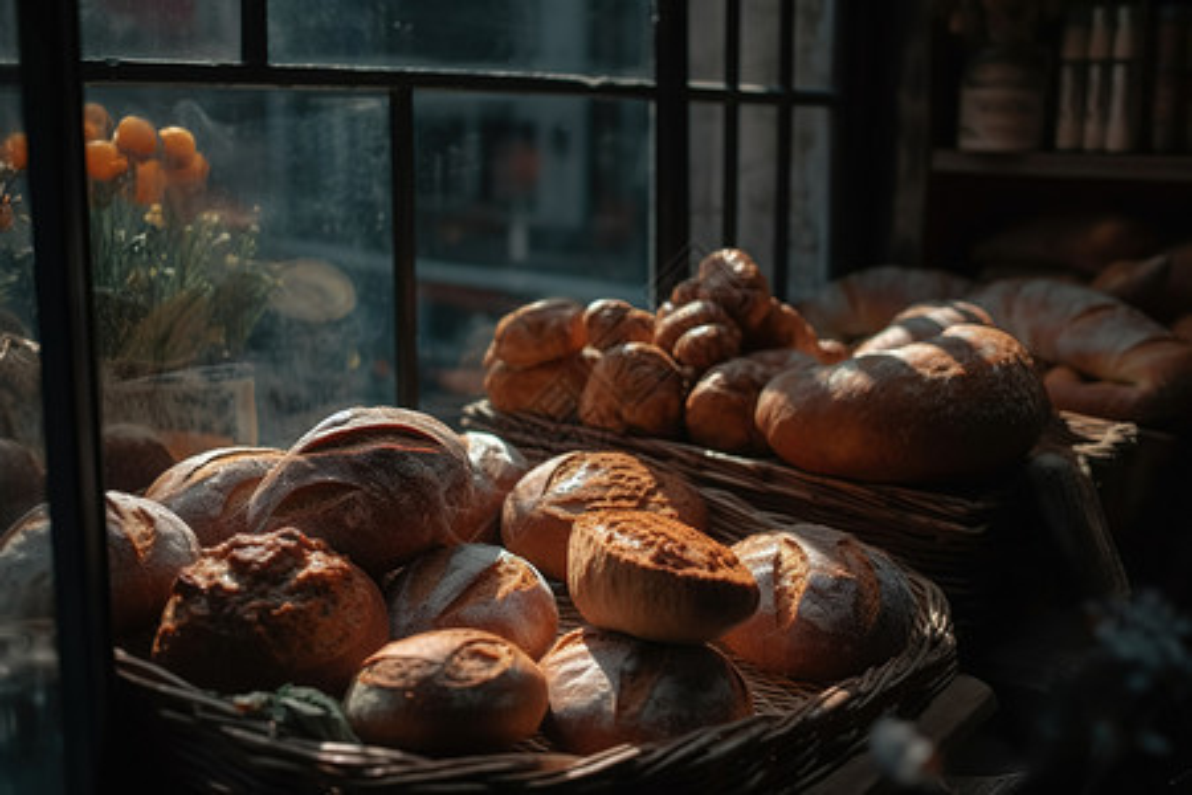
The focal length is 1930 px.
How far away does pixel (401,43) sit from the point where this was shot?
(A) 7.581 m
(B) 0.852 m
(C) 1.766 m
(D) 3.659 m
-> (C) 1.766 m
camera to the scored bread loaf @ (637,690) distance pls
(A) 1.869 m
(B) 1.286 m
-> (B) 1.286 m
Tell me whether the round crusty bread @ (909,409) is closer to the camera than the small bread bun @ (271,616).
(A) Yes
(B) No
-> (B) No
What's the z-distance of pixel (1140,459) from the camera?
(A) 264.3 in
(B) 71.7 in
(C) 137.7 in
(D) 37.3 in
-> (B) 71.7 in
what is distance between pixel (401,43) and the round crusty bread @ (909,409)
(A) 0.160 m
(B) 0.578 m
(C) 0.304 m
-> (B) 0.578 m
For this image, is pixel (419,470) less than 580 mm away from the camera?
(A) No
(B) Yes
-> (A) No
